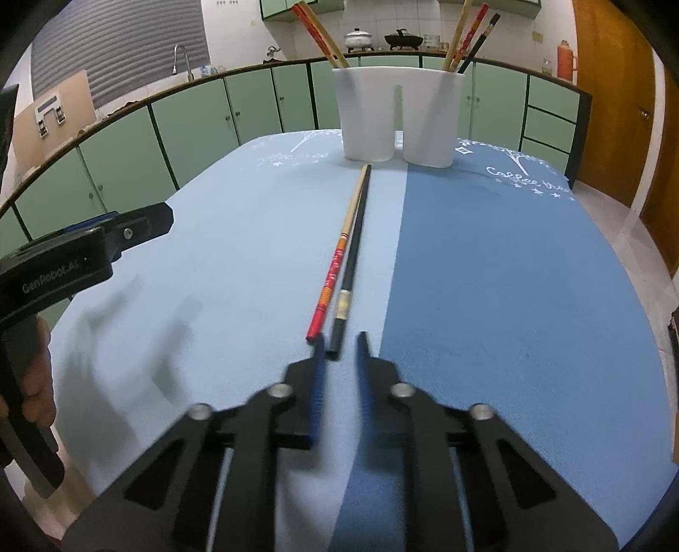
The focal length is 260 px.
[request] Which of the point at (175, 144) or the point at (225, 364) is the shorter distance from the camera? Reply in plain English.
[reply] Between the point at (175, 144) and the point at (225, 364), the lens is nearest to the point at (225, 364).
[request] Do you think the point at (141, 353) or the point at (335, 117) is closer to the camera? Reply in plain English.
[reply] Weighing the point at (141, 353) against the point at (335, 117) for camera distance, the nearer is the point at (141, 353).
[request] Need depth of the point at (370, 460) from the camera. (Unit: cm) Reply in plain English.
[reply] The z-distance from the camera to the point at (370, 460) is 8.9 centimetres.
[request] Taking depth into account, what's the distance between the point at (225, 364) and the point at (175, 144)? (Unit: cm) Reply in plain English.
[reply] The 3D distance between the point at (225, 364) and the point at (175, 144) comes to 147.7 centimetres.
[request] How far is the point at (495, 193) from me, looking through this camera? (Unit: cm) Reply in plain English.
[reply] The depth of the point at (495, 193) is 23.0 centimetres.
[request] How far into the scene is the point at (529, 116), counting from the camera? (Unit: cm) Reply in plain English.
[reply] The point at (529, 116) is at a depth of 108.2 centimetres.
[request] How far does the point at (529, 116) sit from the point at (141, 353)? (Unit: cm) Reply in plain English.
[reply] distance from the point at (141, 353) to the point at (529, 116) is roughly 196.6 centimetres
